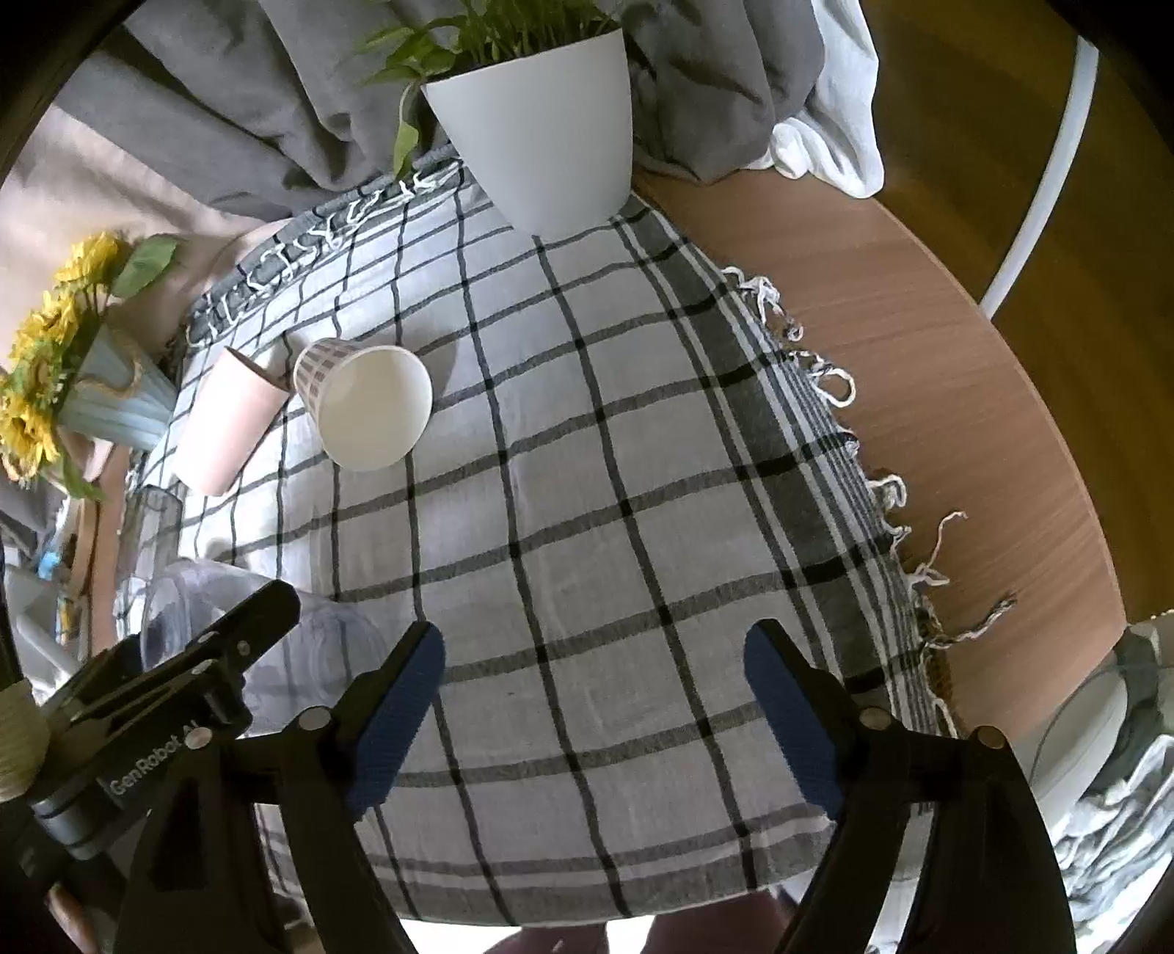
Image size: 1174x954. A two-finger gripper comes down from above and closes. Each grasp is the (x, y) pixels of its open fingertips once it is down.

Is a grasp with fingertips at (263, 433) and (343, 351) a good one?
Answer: No

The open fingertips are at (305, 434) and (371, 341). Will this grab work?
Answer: Yes

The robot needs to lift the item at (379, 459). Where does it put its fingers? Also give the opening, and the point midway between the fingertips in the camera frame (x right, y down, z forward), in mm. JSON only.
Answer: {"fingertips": [[305, 449], [393, 339]], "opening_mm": 85, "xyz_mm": [-146, -66, 236]}

